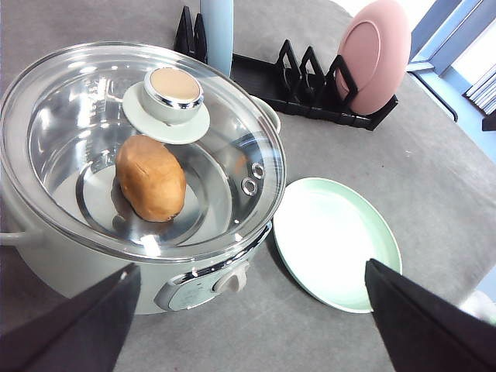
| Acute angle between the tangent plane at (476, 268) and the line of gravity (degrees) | 90 |
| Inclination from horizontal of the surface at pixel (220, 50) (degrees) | 83 |
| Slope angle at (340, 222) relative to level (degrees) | 0 |
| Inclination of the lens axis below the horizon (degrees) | 48 |
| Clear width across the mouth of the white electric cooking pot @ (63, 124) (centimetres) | 22.5 |
